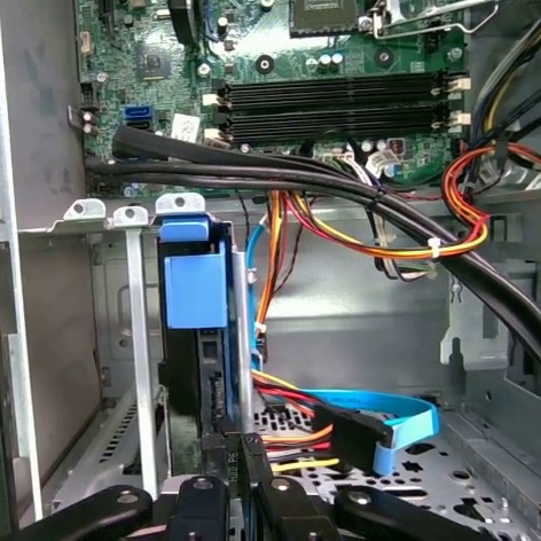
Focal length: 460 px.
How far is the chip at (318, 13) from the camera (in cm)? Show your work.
Physical size: about 4.2 cm
Opposite edges: (290, 13), (358, 13)
Size in pixels = 358 - 290 = 68 px
Depth = focal length * physical size / size in pixels = 460 * 4.2 / 68 = 28.4 cm
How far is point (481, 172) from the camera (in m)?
0.266
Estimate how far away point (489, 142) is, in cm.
25.4
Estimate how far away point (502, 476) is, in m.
0.204
